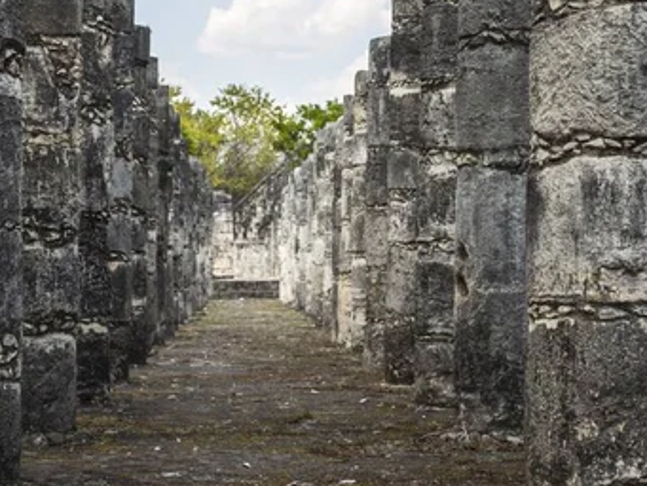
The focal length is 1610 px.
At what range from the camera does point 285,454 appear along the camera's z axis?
10017 mm

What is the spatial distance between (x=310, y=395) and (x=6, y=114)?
659 cm

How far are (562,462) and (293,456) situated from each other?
235 centimetres

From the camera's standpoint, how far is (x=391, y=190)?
1696cm

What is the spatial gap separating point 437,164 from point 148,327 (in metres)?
6.27

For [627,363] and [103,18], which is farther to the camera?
[103,18]

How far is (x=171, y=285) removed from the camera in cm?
2501

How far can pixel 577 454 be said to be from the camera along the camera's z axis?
796 centimetres

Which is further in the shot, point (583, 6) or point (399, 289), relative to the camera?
point (399, 289)

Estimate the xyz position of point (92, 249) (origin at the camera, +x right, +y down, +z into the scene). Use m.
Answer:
(-1.89, 0.05, 13.08)

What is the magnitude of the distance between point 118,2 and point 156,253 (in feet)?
14.4

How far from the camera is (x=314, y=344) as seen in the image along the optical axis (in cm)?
2307

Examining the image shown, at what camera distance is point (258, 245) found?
54301 mm

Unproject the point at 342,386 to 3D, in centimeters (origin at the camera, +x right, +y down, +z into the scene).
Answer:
(18, 137, 1544)

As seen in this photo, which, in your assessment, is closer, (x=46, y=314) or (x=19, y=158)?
(x=19, y=158)

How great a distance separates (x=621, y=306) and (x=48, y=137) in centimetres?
429

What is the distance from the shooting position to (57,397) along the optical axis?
10.6 meters

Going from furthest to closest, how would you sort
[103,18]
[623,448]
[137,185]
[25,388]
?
1. [137,185]
2. [103,18]
3. [25,388]
4. [623,448]

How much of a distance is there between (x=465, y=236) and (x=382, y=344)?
663cm

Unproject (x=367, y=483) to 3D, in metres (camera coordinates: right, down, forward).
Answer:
(0.24, 1.30, 8.74)

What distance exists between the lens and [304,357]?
1994cm

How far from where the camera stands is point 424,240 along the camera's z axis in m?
14.2

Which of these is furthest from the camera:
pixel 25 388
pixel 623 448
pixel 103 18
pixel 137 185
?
pixel 137 185
